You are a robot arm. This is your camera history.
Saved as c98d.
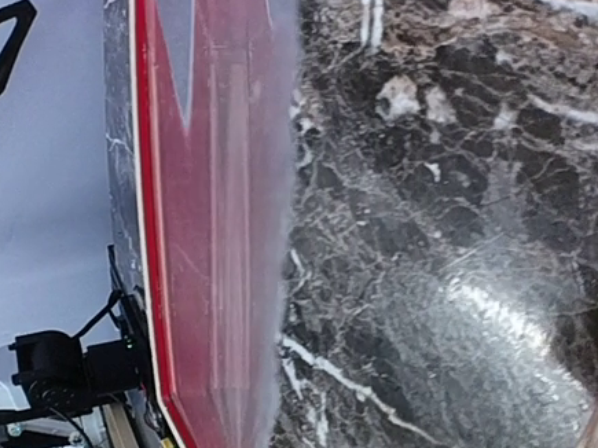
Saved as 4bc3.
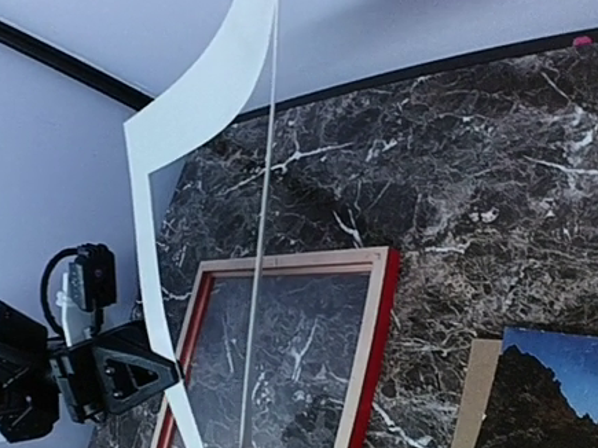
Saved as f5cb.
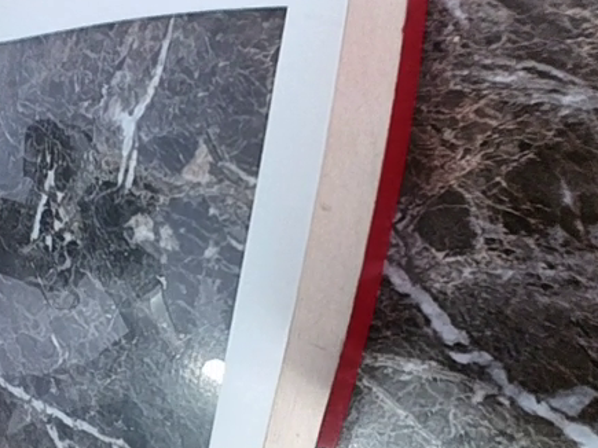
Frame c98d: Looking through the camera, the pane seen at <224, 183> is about 232mm away.
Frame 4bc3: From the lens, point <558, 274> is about 322mm away.
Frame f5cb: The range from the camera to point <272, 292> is 145mm.
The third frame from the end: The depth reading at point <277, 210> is 191mm.
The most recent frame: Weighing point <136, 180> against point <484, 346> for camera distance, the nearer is point <484, 346>.
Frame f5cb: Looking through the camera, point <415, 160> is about 126mm away.
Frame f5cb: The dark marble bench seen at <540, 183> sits 111mm from the camera.
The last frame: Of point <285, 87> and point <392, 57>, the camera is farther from point <285, 87>.
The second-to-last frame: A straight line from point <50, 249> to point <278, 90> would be 503mm long.
